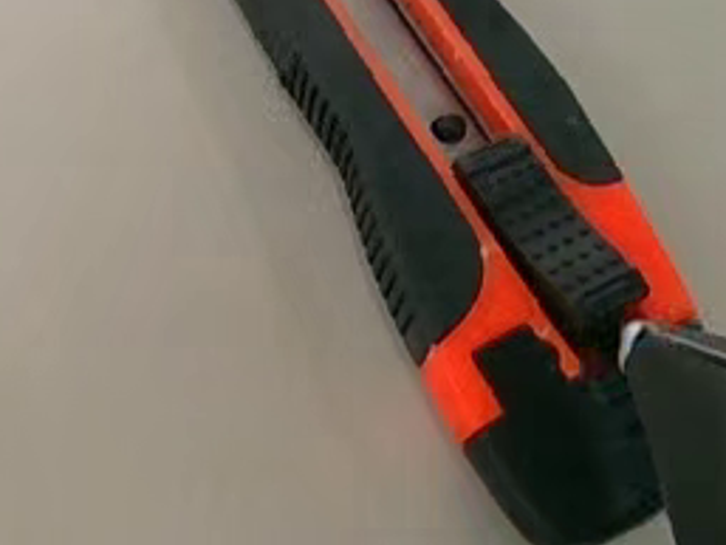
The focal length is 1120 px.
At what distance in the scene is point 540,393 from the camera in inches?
5.82

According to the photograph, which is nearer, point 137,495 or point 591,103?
point 137,495

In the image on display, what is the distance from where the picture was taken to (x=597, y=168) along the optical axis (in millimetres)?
164

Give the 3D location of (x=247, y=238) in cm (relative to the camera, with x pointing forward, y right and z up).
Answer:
(16.5, -1.7, 0.5)

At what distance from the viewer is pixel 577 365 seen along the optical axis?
0.496 ft

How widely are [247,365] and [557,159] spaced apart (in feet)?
0.17

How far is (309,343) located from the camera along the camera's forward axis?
0.16m

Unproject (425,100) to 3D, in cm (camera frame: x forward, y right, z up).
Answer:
(17.1, 0.9, 2.6)

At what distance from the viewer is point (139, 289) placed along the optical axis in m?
0.16

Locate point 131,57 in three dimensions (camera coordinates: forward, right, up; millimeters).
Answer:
(175, -37, 34)

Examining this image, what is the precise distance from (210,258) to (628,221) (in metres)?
0.06

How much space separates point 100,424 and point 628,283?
2.87 inches

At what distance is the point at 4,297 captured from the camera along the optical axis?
0.15 meters

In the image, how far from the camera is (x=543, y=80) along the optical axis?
6.66 inches

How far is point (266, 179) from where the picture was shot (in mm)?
170

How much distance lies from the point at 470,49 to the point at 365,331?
0.04 m

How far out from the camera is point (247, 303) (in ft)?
0.53

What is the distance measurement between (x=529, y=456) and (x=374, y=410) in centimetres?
2.3
